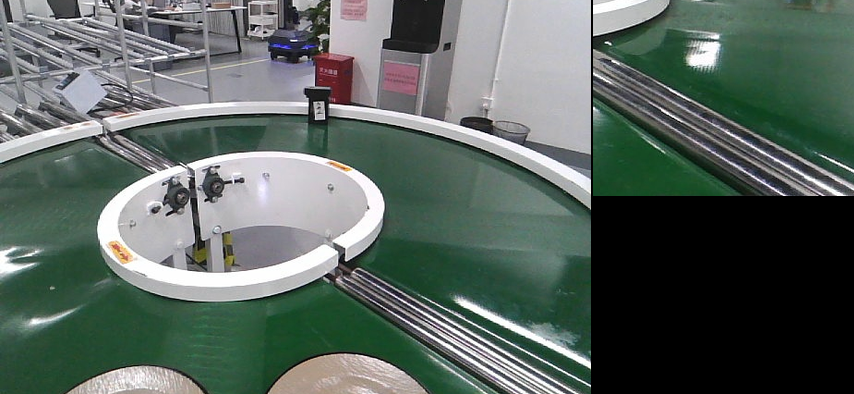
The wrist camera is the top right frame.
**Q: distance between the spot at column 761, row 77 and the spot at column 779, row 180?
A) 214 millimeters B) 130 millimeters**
A)

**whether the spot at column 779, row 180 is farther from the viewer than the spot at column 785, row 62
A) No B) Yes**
A)

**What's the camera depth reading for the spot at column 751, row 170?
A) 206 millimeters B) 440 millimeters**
B)

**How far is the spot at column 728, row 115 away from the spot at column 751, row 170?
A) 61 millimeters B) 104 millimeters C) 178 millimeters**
B)

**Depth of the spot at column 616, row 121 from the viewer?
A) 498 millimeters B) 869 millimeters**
A)

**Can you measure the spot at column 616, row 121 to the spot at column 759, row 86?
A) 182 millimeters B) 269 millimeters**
A)

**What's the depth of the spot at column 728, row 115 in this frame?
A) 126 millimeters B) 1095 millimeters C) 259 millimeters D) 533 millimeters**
D)

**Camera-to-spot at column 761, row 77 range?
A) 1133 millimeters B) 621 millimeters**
B)

